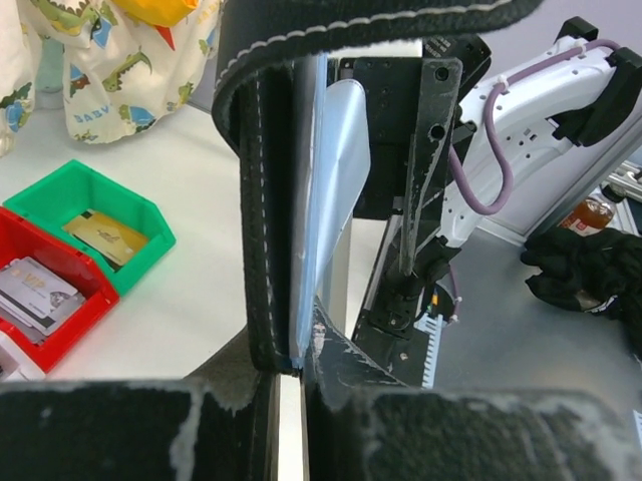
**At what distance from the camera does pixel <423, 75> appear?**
Around 0.240 m

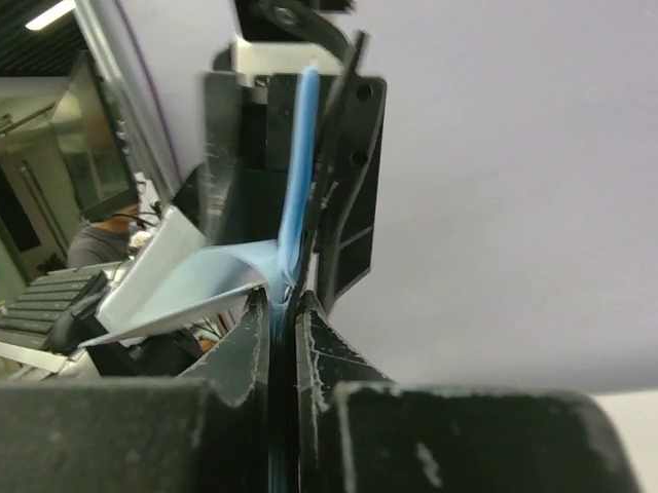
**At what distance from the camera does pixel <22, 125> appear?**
Around 4.337 m

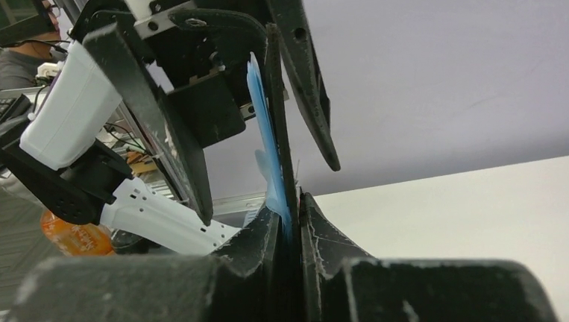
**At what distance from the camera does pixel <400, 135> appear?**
Around 0.696 m

